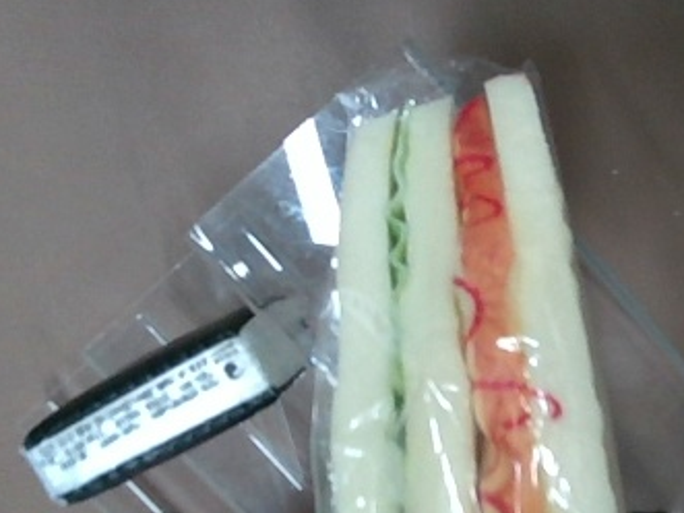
Report the depth value at the surface at <356, 348>. [cm] Just the number.
16.1
Farther one, the surface at <151, 478> or the surface at <594, 228>?
surface at <151, 478>
What's the distance from my viewpoint to the surface at <228, 156> in cm? Just the number.
37.0
